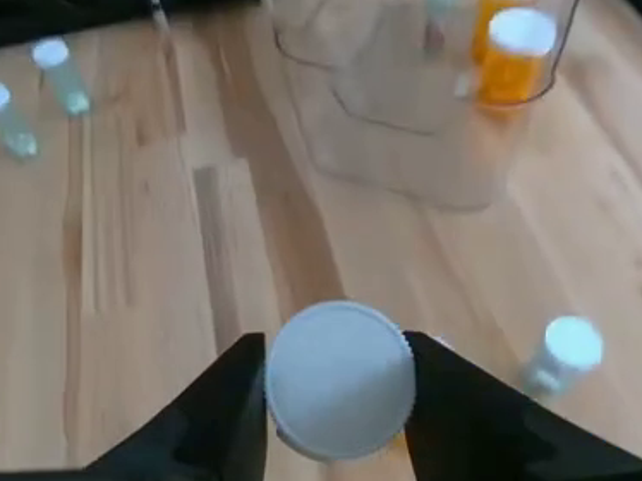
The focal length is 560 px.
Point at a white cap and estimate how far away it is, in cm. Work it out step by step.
Location: (339, 366)
Opposite edges: (339, 303), (339, 457)
Apparent span = 457 - 303 = 154 px
Actual span: about 2.6 cm
Distance from the camera = focal length * actual span / apparent span = 560 * 2.6 / 154 = 9.5 cm
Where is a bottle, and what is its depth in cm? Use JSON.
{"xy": [54, 60], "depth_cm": 43.8}
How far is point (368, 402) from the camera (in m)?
0.094
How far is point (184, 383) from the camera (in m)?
0.338
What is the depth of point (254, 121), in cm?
45.7
